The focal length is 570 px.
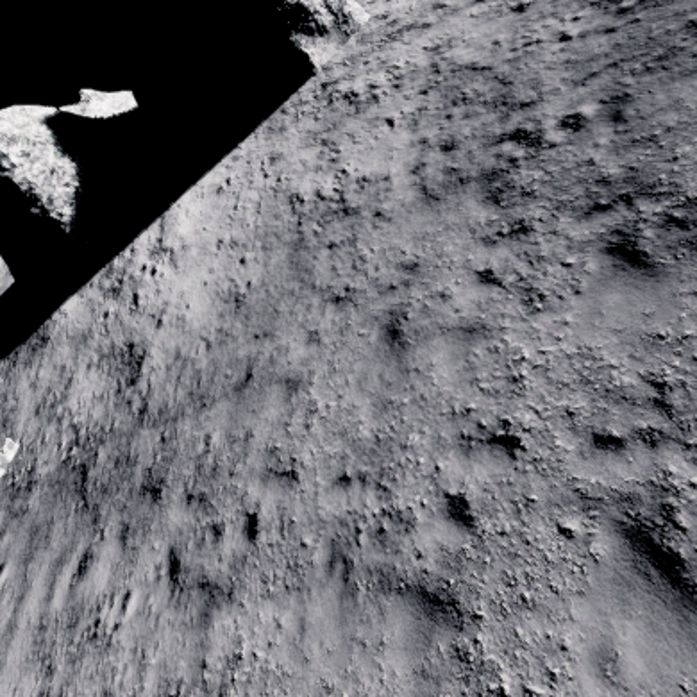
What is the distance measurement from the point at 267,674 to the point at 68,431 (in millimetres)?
12145

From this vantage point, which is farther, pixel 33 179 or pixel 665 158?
pixel 33 179

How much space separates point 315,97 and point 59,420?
15.4m

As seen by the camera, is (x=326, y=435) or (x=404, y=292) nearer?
(x=326, y=435)

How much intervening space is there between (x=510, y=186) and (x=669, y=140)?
283 cm

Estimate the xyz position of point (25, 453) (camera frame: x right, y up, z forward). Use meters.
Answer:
(-9.98, -3.21, 17.95)

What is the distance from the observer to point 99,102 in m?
29.1

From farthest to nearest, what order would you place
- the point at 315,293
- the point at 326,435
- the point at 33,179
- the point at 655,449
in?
the point at 33,179, the point at 315,293, the point at 326,435, the point at 655,449

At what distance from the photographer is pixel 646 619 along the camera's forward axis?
5.20 meters

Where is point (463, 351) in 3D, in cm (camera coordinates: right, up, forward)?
(181, -3, 893)

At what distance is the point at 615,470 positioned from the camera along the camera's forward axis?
6201 mm

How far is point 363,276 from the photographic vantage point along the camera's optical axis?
40.7 ft

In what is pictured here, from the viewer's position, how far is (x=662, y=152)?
8.58m

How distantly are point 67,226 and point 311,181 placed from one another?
1230cm

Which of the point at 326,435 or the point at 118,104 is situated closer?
the point at 326,435

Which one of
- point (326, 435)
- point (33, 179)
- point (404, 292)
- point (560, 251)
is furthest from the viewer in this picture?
point (33, 179)

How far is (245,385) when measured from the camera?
42.1 feet

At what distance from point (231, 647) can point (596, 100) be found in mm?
11239

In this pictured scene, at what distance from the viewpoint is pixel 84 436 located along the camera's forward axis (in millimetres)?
16521

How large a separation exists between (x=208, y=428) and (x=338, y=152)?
970 centimetres

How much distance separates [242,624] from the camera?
860 cm

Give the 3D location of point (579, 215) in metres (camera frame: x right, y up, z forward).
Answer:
(3.70, 2.14, 9.03)

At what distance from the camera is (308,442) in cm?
1022
